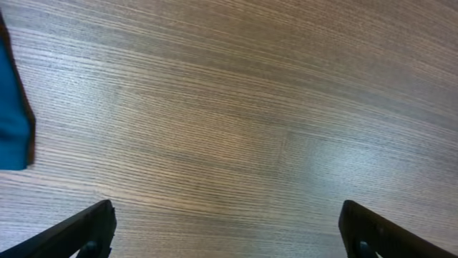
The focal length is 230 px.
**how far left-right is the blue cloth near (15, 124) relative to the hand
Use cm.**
Just about 16.5 cm left.

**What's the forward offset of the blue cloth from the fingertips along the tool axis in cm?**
Approx. 9.1 cm.

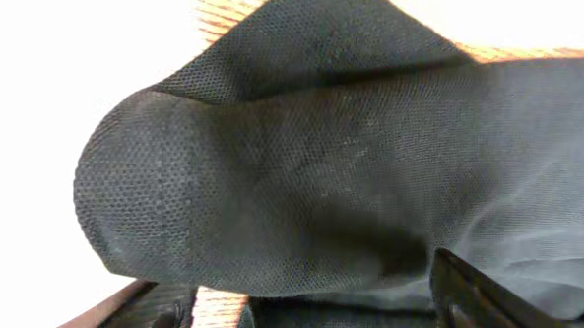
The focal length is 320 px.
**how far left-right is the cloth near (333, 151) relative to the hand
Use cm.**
Just about 0.6 cm right.

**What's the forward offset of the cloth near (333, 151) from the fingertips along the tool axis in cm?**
Approx. 0.6 cm.

